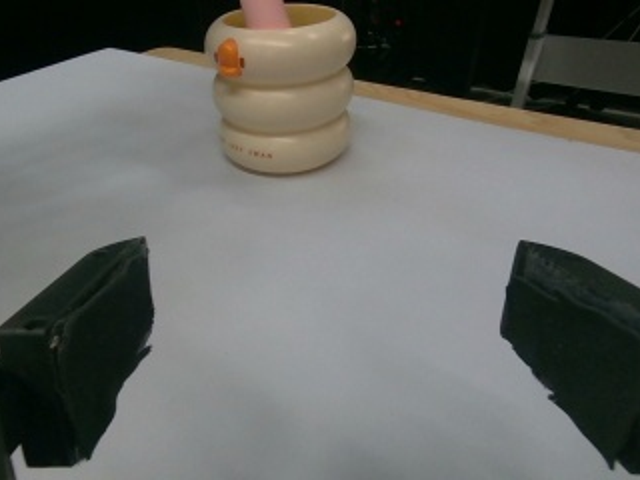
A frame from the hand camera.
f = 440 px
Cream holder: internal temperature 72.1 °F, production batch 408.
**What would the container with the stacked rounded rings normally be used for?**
It would normally be used for holding things such as pens or brushes.

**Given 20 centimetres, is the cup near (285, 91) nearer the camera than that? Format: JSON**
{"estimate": false}

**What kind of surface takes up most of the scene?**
Most of the scene is a flat white tabletop.

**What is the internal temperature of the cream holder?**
The internal temperature of the cream holder is 72.1 °F.

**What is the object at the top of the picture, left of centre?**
It is a cream-coloured, cup-like holder with an orange beak on its side.

